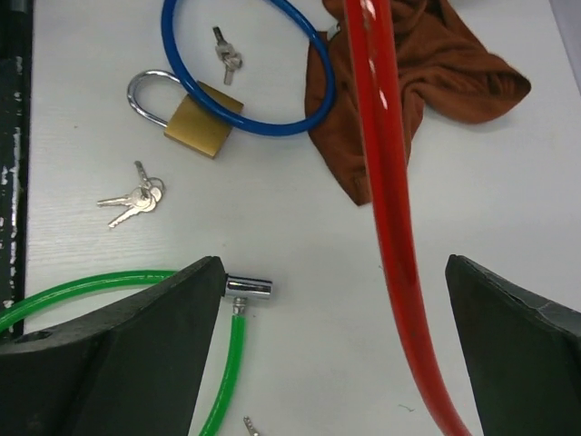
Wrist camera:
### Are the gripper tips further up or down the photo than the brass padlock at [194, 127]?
The gripper tips are further down in the photo.

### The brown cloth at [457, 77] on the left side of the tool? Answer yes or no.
No.

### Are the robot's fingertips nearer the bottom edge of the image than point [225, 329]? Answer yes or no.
No.

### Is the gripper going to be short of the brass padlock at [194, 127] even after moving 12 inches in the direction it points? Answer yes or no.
No.

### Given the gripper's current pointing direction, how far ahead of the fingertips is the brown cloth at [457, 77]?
35.8 centimeters or so.

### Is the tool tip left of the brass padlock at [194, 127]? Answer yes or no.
No.

